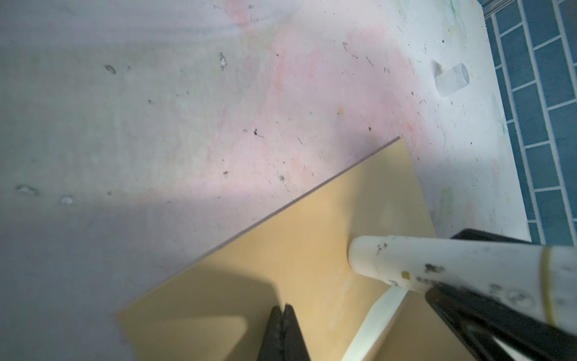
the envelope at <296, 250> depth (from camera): 11.0 cm
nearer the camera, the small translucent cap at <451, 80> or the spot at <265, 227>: The spot at <265, 227>
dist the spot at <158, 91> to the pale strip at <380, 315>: 17.7 cm
